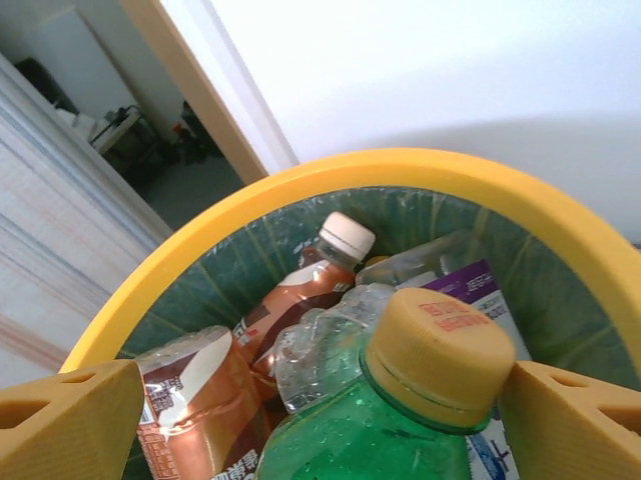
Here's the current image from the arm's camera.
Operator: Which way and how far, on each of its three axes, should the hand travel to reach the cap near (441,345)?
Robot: right by 0.024 m, up by 0.019 m and back by 0.009 m
